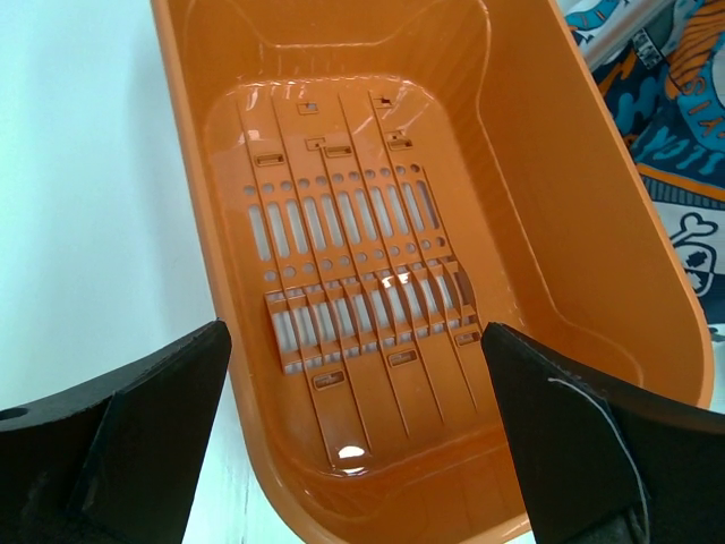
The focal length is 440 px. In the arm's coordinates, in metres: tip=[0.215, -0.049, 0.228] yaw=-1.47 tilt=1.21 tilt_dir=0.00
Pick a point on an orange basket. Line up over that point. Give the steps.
Orange basket: pixel (414, 178)
Where the gripper would land: (289, 384)
Gap right in the image ≈ 0.105 m
Gap up in the image ≈ 0.197 m
Image right, in the arm's axes = (cos(yaw), sin(yaw)) = (cos(-1.47), sin(-1.47)) = (0.101, -0.995)
Image up, in the arm's axes = (-sin(yaw), cos(yaw)) = (0.995, 0.101)
Move = gap right × image right + gap up × image up = 0.105 × (0.101, -0.995) + 0.197 × (0.995, 0.101) = (0.207, -0.085) m
Target = tip + move = (0.215, -0.049) + (0.207, -0.085) = (0.422, -0.134) m
Distance to move = √(0.207² + (-0.085)²) = 0.224 m
Lined up before moving (within 0.02 m)? 0.224 ≥ 0.02, so no
